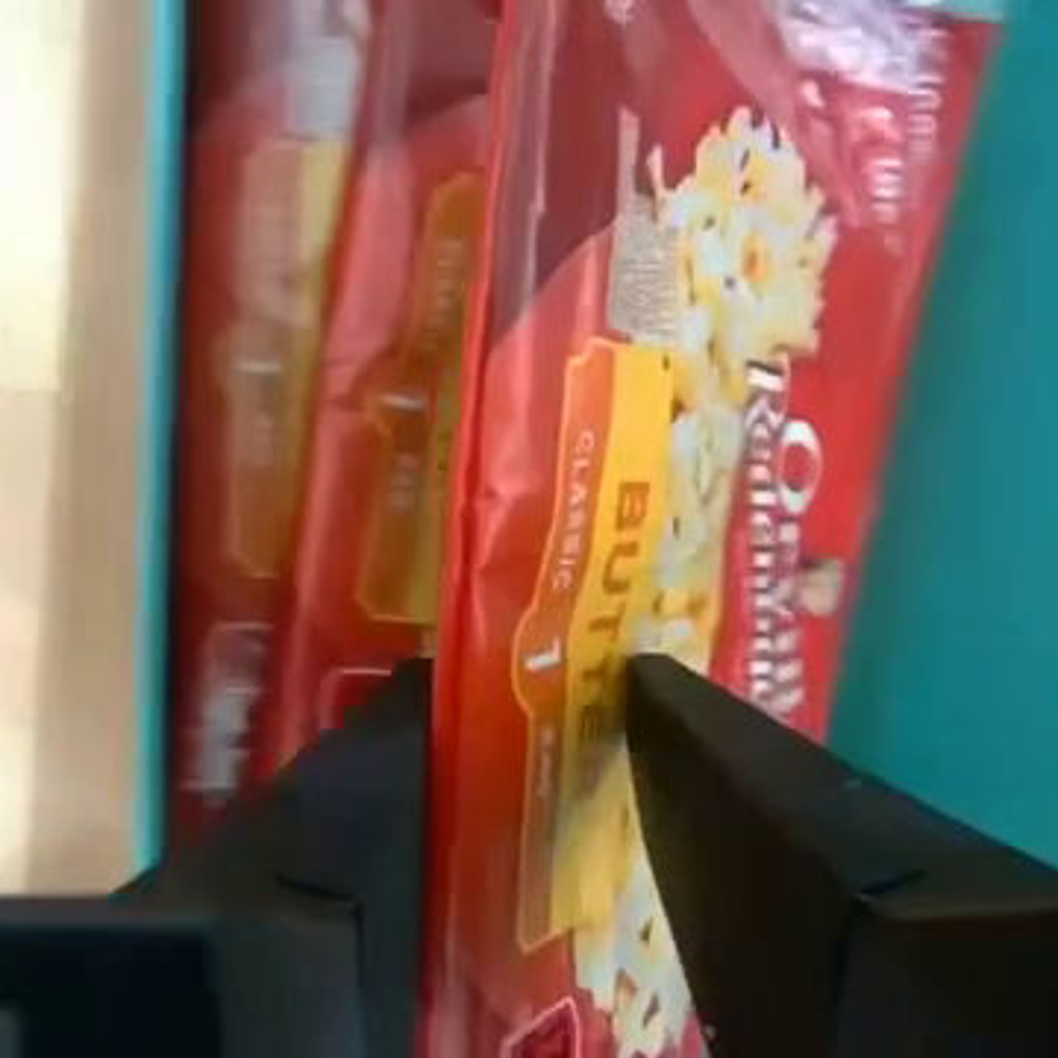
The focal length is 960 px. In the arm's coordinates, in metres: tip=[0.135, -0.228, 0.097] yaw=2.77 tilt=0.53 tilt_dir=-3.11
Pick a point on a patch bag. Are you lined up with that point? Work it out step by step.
Patch bag: at (277, 48)
Where the gripper would land: (533, 704)
Offset right in the image ~ -0.014 m
Offset up in the image ~ 0.082 m
Image right, in the arm's axes = (cos(yaw), sin(yaw)) = (cos(2.77), sin(2.77)) = (-0.932, 0.363)
Image up, in the arm's axes = (-sin(yaw), cos(yaw)) = (-0.363, -0.932)
Move = offset right * image right + offset up * image up = -0.014 * (-0.932, 0.363) + 0.082 * (-0.363, -0.932) = (-0.017, -0.082) m
Target = tip + move = (0.135, -0.228) + (-0.017, -0.082) = (0.118, -0.310) m
Distance to move = sqrt((-0.017)**2 + (-0.082)**2) = 0.084 m
Lined up (within 0.02 m)? 0.084 >= 0.02, so no
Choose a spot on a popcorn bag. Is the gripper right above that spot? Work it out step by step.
Popcorn bag: at (727, 130)
Where the gripper would land: (533, 704)
Offset right in the image ~ 0.029 m
Offset up in the image ~ 0.067 m
Image right, in the arm's axes = (cos(yaw), sin(yaw)) = (cos(2.77), sin(2.77)) = (-0.932, 0.363)
Image up, in the arm's axes = (-sin(yaw), cos(yaw)) = (-0.363, -0.932)
Move = offset right * image right + offset up * image up = 0.029 * (-0.932, 0.363) + 0.067 * (-0.363, -0.932) = (-0.051, -0.052) m
Target = tip + move = (0.135, -0.228) + (-0.051, -0.052) = (0.084, -0.280) m
Distance to move = sqrt((-0.051)**2 + (-0.052)**2) = 0.073 m
Lined up (within 0.02 m)? 0.073 >= 0.02, so no
